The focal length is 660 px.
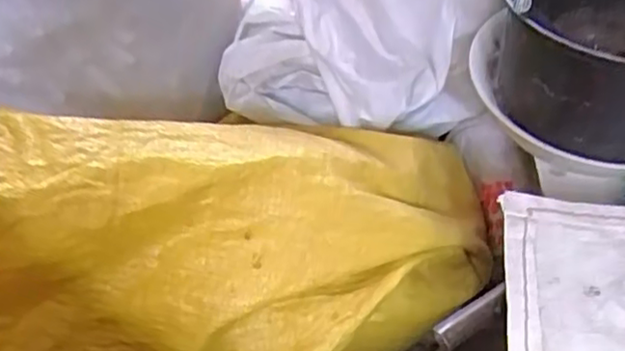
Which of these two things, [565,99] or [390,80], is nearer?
[565,99]

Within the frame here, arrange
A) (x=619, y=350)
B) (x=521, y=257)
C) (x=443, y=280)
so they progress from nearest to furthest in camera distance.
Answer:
(x=619, y=350) < (x=521, y=257) < (x=443, y=280)

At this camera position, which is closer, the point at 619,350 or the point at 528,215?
the point at 619,350

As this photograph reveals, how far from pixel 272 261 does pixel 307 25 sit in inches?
7.70

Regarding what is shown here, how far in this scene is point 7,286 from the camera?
407 mm

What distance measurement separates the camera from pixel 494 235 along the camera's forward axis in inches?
22.64

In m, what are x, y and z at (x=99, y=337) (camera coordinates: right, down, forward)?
(-0.145, 0.111, 0.449)

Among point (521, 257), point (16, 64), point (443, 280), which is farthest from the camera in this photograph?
point (443, 280)

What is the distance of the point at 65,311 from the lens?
17.31 inches

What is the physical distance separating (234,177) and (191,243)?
2.05 inches

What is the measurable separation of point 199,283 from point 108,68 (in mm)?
173

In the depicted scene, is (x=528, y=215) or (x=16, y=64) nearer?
(x=528, y=215)

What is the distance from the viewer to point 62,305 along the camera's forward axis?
1.437 feet

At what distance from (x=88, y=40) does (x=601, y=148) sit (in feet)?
1.159

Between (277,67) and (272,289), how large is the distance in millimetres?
194

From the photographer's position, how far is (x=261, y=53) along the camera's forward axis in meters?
0.525

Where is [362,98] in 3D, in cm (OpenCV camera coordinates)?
(4.1, -6.2, 53.5)

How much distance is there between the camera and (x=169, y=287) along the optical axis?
0.436m

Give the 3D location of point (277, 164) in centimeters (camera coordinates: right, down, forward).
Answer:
(-2.3, -0.7, 43.8)

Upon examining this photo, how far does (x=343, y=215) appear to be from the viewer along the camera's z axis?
0.453 m

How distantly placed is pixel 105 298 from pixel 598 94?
0.337 metres

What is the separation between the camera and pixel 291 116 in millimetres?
552

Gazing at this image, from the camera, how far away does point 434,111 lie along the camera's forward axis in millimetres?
596
